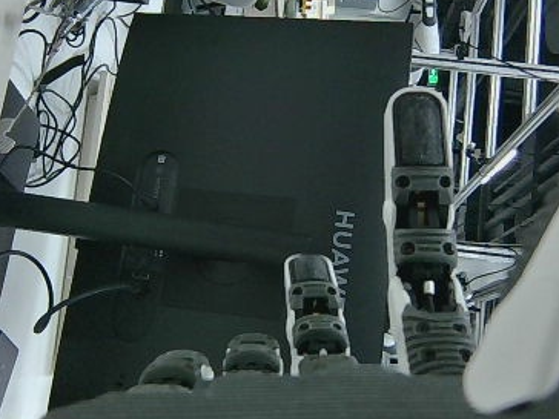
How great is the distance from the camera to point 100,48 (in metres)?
0.996

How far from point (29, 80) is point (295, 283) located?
645 mm

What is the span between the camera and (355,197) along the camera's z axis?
27.53 inches

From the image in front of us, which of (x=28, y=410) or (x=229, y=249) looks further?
(x=28, y=410)

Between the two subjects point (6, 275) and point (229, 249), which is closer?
point (229, 249)

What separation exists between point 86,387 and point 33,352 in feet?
0.731

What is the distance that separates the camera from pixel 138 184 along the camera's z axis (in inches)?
28.70

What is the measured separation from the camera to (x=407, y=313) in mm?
188

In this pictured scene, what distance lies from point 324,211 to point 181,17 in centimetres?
29.2

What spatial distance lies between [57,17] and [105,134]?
165mm

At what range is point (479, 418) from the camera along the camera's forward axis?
82 millimetres

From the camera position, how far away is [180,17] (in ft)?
2.658

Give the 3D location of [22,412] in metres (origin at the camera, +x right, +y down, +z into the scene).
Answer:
(-0.307, 0.242, 0.850)

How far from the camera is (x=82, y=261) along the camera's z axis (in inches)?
27.64

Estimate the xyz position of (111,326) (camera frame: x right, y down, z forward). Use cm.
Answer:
(-16.1, 11.2, 68.3)

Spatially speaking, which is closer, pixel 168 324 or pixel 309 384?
pixel 309 384

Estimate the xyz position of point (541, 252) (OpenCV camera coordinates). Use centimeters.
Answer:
(3.1, 0.5, 8.5)

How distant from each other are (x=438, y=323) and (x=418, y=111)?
6.3cm

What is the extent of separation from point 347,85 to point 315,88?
0.111ft

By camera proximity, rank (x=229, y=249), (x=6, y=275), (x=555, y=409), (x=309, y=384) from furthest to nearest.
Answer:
(x=6, y=275) > (x=229, y=249) > (x=309, y=384) > (x=555, y=409)

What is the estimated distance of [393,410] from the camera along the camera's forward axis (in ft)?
0.289

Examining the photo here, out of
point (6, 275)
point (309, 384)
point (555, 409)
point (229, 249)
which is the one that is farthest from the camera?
point (6, 275)

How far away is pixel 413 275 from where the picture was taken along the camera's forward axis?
191mm
